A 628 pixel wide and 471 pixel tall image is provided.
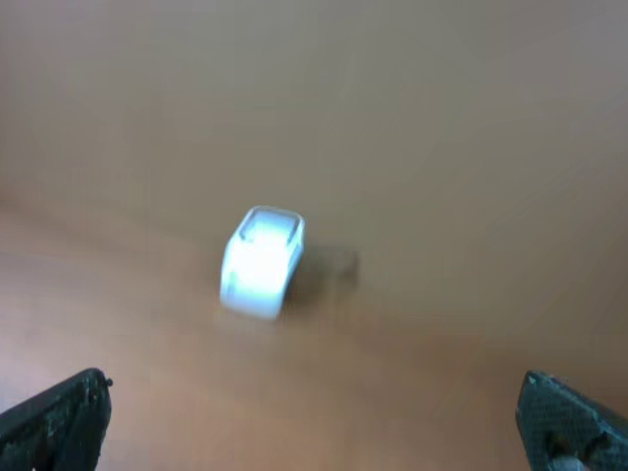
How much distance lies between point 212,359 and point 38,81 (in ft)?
2.158

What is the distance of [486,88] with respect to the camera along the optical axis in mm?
554

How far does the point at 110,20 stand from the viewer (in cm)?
68.9

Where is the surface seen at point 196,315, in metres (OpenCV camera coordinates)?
(-0.140, 0.096, 0.507)

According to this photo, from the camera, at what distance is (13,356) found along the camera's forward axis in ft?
1.270

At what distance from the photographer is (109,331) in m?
0.447

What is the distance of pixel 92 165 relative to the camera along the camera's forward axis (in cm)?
78.0

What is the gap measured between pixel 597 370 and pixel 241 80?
65.4 cm

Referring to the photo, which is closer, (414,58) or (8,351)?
(8,351)

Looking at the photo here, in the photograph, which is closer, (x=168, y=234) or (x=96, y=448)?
(x=96, y=448)

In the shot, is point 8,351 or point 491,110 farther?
point 491,110

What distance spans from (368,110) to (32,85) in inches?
24.64

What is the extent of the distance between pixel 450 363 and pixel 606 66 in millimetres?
405

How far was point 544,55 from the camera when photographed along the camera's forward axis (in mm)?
524

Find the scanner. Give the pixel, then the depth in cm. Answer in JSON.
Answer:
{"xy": [262, 262], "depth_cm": 56.8}

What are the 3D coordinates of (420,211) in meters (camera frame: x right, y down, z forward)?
(0.157, -0.036, 0.624)

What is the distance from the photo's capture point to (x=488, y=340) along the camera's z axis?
0.584 metres

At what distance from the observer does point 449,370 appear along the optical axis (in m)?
0.497
